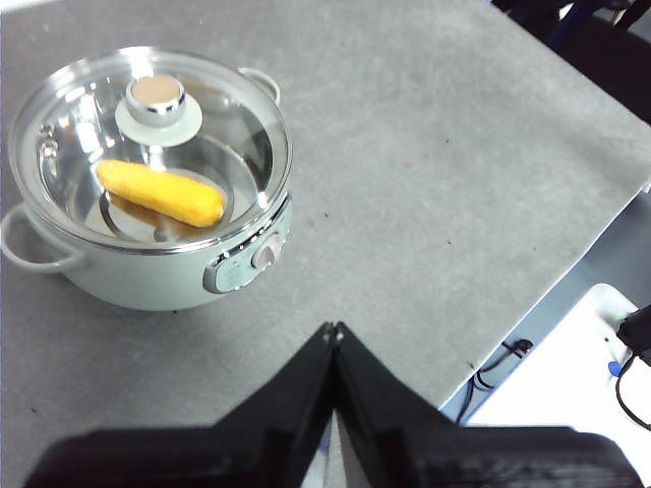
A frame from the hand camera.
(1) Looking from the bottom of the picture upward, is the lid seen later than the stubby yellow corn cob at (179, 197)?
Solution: Yes
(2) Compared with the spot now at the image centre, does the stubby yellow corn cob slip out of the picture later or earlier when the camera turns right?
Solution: Earlier
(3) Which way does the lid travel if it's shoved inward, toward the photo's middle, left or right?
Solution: Right
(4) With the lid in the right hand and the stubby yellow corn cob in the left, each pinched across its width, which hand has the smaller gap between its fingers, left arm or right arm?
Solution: Left arm
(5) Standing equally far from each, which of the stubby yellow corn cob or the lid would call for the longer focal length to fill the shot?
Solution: The stubby yellow corn cob
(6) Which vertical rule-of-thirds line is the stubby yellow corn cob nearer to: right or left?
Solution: Left
